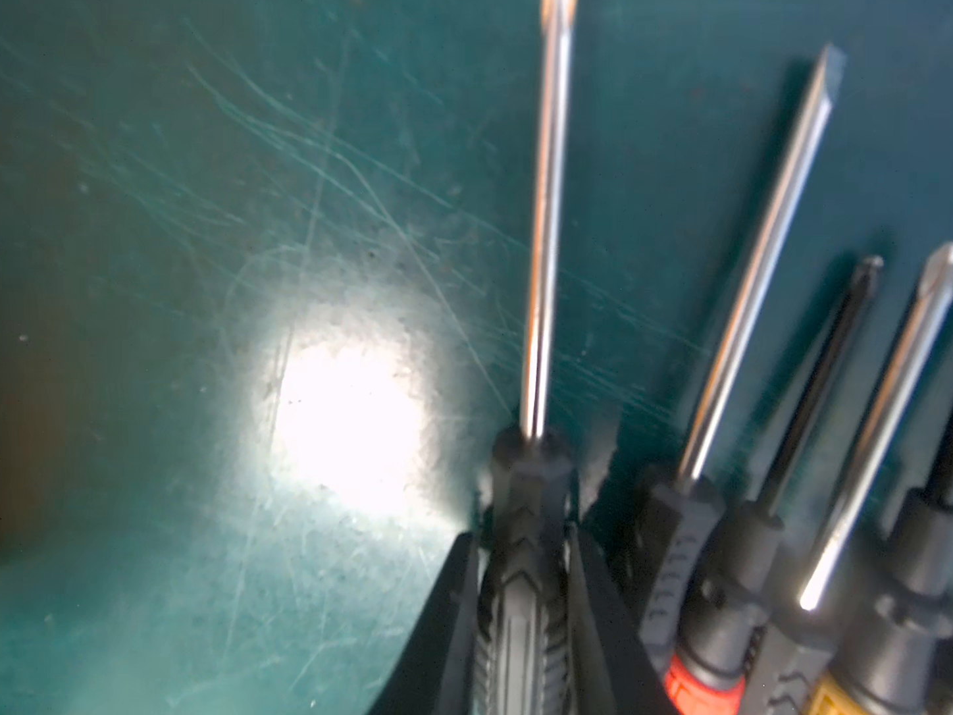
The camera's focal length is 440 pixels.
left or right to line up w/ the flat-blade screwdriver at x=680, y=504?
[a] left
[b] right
[b] right
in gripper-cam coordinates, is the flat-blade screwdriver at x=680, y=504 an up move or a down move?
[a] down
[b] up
[b] up
